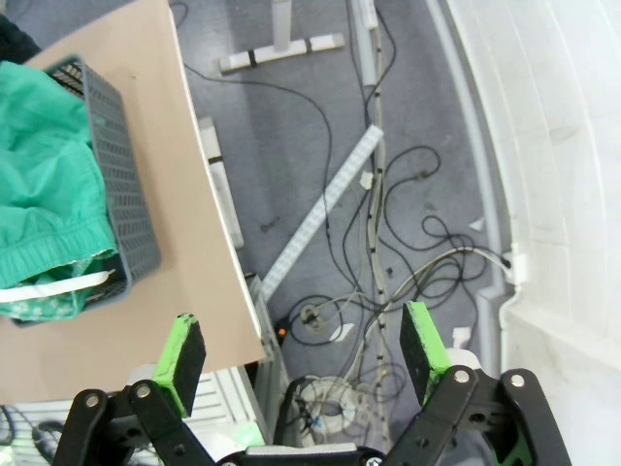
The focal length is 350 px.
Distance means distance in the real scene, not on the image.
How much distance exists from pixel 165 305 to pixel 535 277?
4.384 ft

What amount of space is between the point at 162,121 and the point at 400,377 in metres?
1.40

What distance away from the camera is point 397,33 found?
1.30 m

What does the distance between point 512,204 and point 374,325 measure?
2.514 feet

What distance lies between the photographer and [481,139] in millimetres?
1336

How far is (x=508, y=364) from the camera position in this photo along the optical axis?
4.458 feet

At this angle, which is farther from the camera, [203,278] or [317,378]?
[317,378]

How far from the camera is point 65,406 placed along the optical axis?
63.4 centimetres

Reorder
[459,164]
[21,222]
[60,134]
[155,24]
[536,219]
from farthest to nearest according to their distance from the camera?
[459,164], [536,219], [155,24], [60,134], [21,222]

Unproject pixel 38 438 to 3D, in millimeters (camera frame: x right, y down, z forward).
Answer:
(-722, 518, 622)

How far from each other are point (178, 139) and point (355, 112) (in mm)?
1024

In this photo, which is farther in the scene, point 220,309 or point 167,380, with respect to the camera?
point 220,309

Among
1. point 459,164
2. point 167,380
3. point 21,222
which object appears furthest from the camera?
point 459,164

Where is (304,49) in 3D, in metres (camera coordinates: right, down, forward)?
(-0.026, -0.766, 1.260)

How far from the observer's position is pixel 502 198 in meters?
1.34

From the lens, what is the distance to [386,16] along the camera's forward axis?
1288mm

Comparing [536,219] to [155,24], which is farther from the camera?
[536,219]

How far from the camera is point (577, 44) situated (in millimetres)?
659

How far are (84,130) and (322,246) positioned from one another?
1075 mm

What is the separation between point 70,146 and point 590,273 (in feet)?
4.29

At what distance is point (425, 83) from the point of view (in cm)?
133.0

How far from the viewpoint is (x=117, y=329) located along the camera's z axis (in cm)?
47.6

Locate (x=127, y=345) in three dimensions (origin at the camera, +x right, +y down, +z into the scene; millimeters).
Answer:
(-282, 158, 480)
